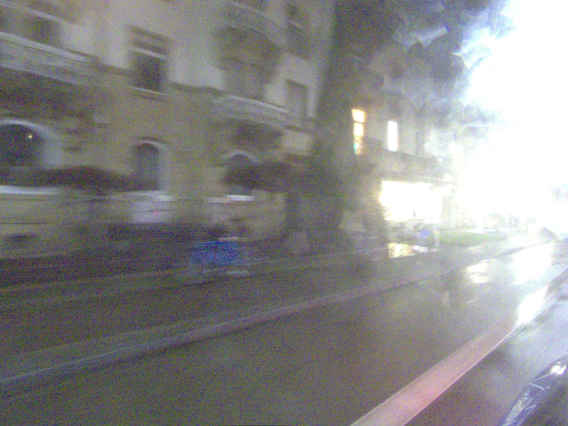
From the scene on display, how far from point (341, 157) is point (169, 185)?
632 cm

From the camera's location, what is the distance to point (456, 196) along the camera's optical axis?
30.0 m

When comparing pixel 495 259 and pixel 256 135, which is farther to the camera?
pixel 256 135

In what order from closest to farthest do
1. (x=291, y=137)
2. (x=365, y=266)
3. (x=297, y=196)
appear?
(x=365, y=266)
(x=291, y=137)
(x=297, y=196)

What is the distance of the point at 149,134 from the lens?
39.7ft

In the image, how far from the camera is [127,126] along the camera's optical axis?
11.5 m

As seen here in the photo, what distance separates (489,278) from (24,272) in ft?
31.8

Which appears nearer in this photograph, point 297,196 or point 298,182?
point 298,182

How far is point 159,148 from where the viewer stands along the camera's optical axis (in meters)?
13.0

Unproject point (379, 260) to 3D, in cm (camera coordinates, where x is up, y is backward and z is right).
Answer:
(-133, -1053, 276)

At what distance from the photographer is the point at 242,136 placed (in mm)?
14360

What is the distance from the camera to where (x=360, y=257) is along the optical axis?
33.5ft

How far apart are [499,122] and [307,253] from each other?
3212 centimetres

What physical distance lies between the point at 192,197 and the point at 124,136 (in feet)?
10.5

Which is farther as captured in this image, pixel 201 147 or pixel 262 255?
pixel 201 147

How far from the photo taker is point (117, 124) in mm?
11322

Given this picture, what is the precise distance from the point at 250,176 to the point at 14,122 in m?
6.75

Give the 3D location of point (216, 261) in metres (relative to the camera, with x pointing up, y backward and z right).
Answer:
(-0.89, -6.56, -1.28)

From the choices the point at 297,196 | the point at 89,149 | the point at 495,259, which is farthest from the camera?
the point at 297,196

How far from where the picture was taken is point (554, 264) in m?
11.2

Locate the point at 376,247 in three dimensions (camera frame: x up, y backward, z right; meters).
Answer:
(-0.97, -10.68, 2.72)

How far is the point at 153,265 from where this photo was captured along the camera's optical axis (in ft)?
22.2

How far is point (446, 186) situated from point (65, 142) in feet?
85.4
